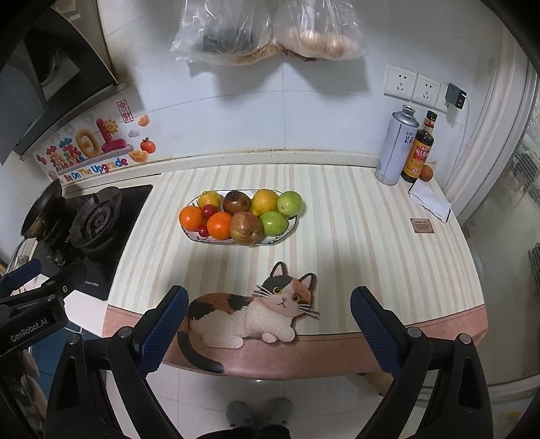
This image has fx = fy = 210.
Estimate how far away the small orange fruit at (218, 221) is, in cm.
46.7
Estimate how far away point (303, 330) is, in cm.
34.9
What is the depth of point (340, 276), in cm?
40.5
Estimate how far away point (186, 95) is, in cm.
43.6
